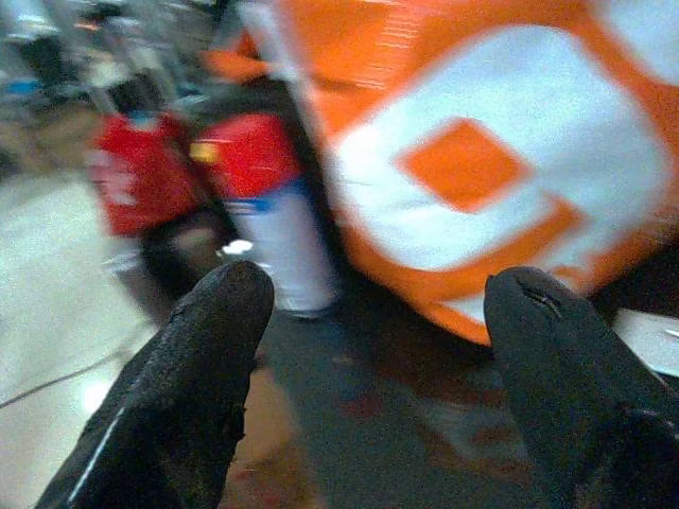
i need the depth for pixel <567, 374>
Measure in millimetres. Depth: 68 mm.
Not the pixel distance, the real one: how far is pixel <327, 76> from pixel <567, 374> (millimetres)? They're about 249 mm apart.
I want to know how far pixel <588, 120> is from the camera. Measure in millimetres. Estimated at 264 mm.
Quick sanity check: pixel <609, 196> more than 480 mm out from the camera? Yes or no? No
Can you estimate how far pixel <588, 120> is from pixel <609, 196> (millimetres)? The distance is about 65 mm.
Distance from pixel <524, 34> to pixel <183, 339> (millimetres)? Somewhere around 248 mm.
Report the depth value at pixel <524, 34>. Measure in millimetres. Depth: 235 mm.
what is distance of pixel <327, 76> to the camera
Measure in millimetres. That's 274 mm.
